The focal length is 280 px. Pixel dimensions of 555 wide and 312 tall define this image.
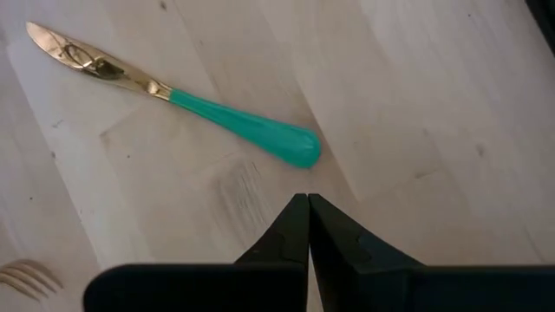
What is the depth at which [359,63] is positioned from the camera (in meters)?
0.148

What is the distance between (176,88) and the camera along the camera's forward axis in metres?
0.175

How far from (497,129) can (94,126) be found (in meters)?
0.241

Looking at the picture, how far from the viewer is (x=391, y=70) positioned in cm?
14.4

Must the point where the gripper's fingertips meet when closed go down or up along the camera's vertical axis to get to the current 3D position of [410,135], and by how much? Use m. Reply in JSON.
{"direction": "up", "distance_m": 0.030}

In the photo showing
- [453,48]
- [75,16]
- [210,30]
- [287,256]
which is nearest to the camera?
[287,256]

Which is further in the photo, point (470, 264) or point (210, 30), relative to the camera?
point (210, 30)

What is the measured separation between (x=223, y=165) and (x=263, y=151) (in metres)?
0.027

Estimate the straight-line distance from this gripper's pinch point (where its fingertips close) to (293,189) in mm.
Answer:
52

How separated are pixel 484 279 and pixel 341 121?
0.403ft

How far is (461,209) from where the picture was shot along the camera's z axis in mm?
140

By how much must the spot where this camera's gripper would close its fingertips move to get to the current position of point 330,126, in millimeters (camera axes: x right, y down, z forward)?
(18, -35, 45)

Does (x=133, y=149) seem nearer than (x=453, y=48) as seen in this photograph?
No

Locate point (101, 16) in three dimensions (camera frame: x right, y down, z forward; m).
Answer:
(-0.119, -0.094, 0.186)

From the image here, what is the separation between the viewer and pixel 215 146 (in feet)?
0.563

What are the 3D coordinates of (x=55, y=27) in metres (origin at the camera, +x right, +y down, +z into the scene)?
(-0.158, -0.092, 0.196)

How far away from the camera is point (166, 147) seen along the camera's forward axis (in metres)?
0.180

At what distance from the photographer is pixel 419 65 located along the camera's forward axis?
0.141m

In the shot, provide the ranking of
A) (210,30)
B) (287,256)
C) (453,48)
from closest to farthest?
(287,256) < (453,48) < (210,30)

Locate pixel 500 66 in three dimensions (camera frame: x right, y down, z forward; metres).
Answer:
(0.106, -0.044, 0.132)

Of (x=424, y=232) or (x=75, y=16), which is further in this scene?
(x=75, y=16)

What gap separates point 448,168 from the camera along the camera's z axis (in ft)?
0.461

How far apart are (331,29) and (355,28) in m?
0.013

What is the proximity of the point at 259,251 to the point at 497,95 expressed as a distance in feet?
0.458

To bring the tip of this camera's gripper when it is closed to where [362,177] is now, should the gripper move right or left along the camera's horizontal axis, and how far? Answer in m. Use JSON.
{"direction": "right", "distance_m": 0.035}

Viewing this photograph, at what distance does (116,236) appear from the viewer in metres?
0.194

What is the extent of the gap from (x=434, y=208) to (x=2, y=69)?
311 mm
